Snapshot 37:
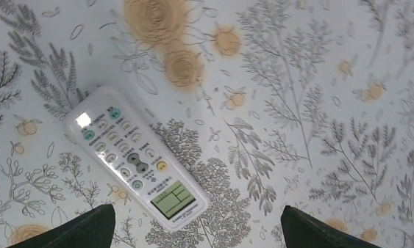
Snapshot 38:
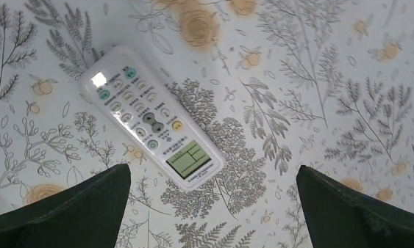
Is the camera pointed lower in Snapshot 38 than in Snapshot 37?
Yes.
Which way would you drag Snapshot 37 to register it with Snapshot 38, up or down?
Up.
